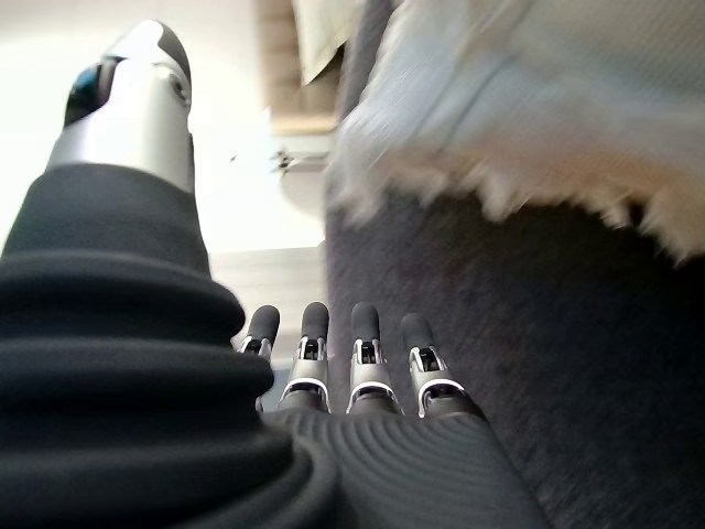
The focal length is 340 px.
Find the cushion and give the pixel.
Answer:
(530, 99)

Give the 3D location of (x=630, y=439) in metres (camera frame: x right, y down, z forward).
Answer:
(0.245, 0.155, 0.281)

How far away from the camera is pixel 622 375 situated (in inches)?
12.14

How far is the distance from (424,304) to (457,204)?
10.9 centimetres

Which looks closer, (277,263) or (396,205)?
(396,205)

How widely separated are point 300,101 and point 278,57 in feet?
0.85

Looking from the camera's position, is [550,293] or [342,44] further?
[342,44]

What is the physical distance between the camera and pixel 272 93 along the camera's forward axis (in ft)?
5.59

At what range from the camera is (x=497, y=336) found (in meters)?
0.33

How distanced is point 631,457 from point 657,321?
0.13 m

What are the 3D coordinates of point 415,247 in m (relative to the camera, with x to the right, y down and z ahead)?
(0.094, 0.001, 0.360)

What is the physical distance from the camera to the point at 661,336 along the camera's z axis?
32.0 cm

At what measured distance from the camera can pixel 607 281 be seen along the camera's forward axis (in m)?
0.34

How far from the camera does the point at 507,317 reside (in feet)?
1.10

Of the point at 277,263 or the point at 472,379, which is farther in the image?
the point at 277,263

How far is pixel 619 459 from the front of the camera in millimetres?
273

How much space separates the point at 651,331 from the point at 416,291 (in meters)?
0.21

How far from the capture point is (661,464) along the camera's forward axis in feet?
0.87
